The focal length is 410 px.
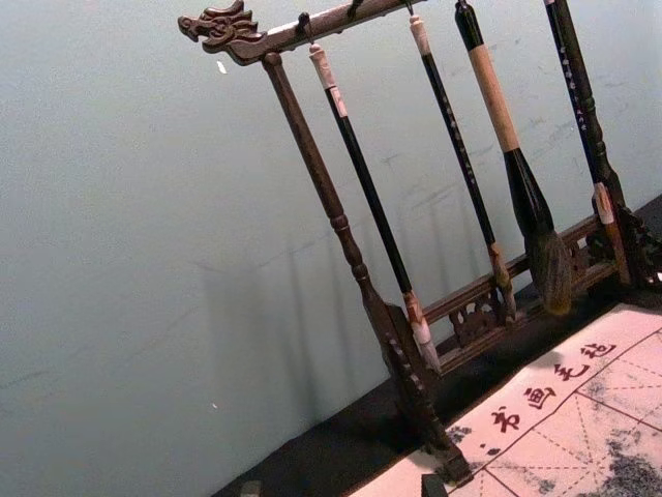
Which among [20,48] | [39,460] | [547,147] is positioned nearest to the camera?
[20,48]

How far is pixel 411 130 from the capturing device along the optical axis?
1.375 ft

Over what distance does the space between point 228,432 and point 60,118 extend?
306 millimetres

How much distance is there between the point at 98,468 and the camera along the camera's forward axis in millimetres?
347

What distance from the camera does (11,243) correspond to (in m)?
0.316

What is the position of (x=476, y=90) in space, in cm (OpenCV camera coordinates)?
(15.6, -16.5, 44.1)

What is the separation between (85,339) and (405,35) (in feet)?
1.342

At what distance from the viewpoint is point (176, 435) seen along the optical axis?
36.5 cm

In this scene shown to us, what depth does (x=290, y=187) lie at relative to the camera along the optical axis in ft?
1.258

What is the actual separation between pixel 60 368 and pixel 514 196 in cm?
38.8

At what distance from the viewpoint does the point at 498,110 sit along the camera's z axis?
11.58 inches

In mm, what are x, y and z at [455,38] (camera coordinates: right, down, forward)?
(130, -215, 428)

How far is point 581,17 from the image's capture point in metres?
0.482

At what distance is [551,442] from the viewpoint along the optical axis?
220 mm

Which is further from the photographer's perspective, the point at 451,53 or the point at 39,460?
the point at 451,53

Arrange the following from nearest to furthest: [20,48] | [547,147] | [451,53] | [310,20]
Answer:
[310,20] → [20,48] → [451,53] → [547,147]

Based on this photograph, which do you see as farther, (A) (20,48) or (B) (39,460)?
(B) (39,460)

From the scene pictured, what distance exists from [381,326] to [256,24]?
0.216 m

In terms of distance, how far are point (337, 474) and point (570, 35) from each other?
0.353 metres

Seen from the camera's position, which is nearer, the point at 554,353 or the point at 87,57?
the point at 554,353

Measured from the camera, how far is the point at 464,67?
0.435 meters

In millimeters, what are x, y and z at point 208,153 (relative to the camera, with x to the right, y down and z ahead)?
(-109, -78, 358)

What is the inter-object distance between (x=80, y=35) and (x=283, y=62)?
0.536ft
